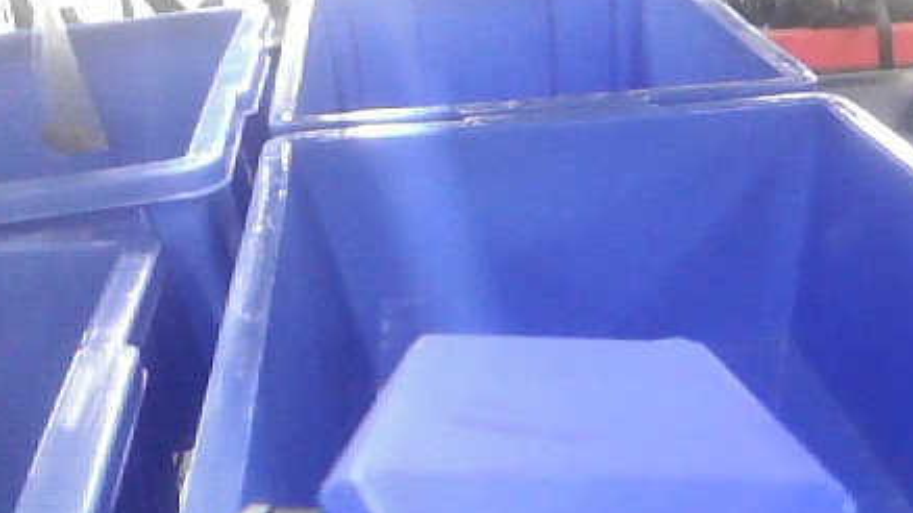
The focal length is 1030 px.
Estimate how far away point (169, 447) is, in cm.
47.6
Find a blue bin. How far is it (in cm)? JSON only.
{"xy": [434, 42], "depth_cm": 103.6}
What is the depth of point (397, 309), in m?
0.656
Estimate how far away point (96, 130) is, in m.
0.763
